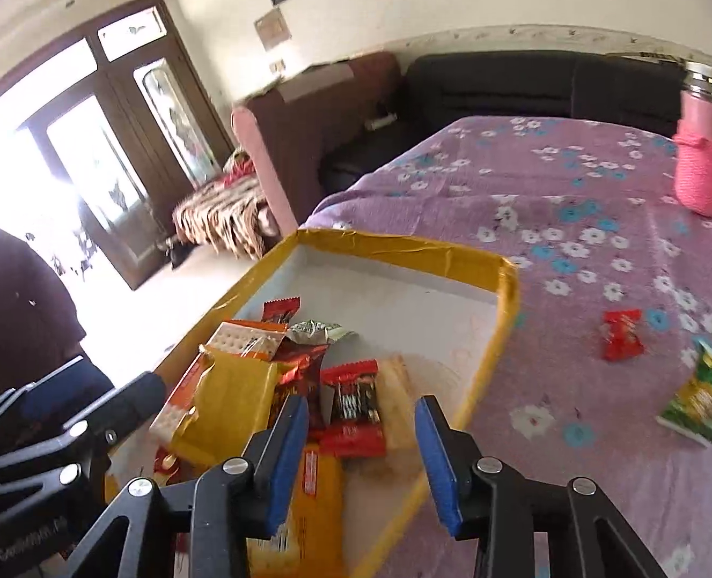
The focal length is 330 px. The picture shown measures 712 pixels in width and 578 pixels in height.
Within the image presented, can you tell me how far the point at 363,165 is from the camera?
4.261 feet

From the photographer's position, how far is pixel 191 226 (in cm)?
223.4

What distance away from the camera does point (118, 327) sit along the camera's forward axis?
2.12 metres

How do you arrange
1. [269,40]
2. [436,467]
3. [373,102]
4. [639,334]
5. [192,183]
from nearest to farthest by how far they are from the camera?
[436,467] < [639,334] < [373,102] < [269,40] < [192,183]

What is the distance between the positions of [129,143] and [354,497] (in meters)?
3.19

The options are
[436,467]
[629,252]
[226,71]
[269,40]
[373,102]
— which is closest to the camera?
[436,467]

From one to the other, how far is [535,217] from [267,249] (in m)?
1.59

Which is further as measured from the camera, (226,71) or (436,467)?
(226,71)

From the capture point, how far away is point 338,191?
4.562 ft

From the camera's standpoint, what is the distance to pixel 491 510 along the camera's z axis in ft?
0.19

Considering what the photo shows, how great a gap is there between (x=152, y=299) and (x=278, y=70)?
6.642 ft

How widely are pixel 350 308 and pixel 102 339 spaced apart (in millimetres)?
2768

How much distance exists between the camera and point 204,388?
0.574ft

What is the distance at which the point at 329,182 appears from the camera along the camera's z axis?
140.1 cm

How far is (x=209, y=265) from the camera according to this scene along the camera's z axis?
225.8cm

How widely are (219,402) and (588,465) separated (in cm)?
21.8

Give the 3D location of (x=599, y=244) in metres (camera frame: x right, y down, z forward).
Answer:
(0.223, -0.046, 0.243)

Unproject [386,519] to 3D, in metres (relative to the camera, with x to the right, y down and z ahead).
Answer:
(0.016, 0.123, 0.146)

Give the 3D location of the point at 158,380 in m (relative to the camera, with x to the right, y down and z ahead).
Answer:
(-0.084, 0.037, 0.117)

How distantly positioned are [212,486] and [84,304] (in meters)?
4.12

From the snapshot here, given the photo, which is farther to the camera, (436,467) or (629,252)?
(629,252)

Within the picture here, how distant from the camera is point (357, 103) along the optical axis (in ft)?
4.62

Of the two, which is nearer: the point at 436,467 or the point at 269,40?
the point at 436,467
